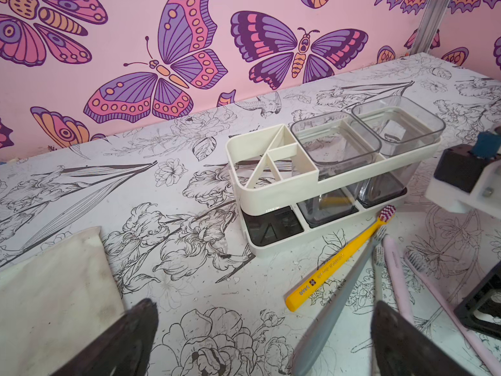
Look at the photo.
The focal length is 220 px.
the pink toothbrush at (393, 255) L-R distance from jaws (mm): right: 153
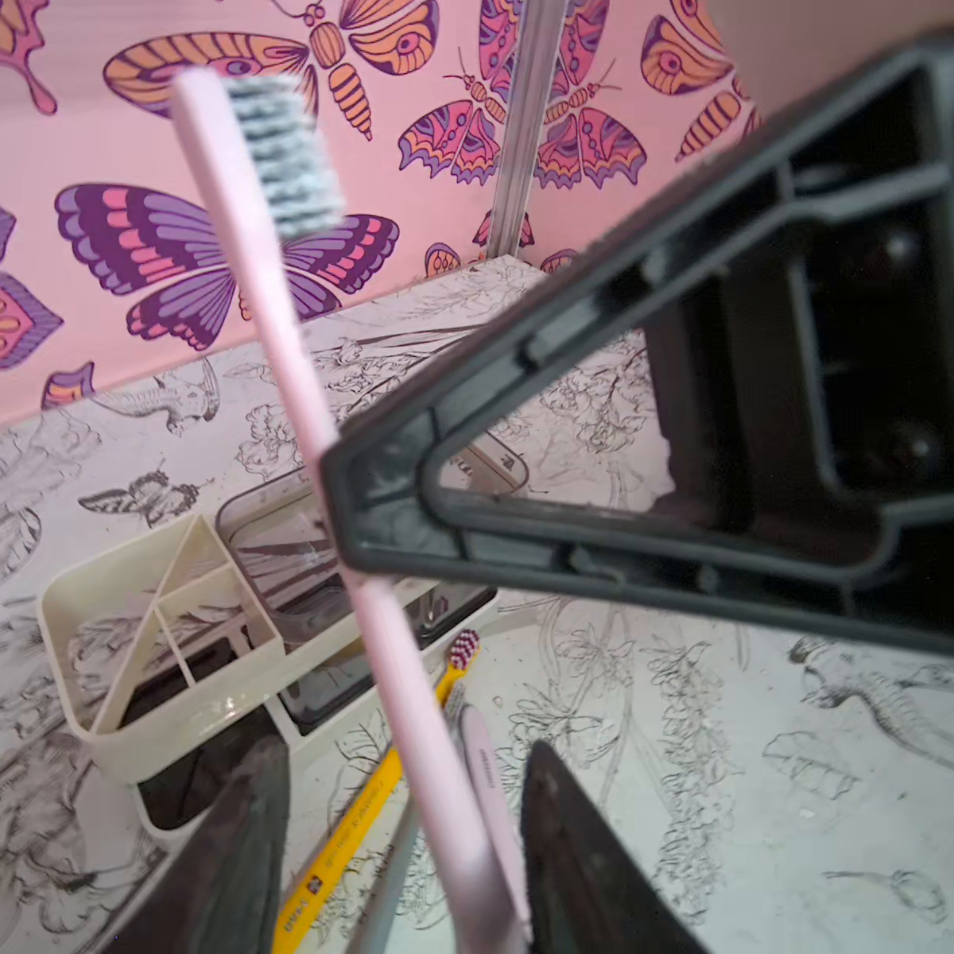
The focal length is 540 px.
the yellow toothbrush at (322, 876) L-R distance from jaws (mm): left: 37
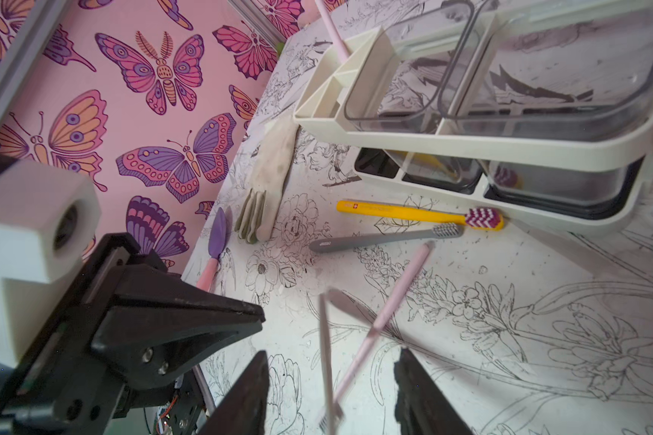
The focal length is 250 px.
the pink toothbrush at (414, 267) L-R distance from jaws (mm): right: 75
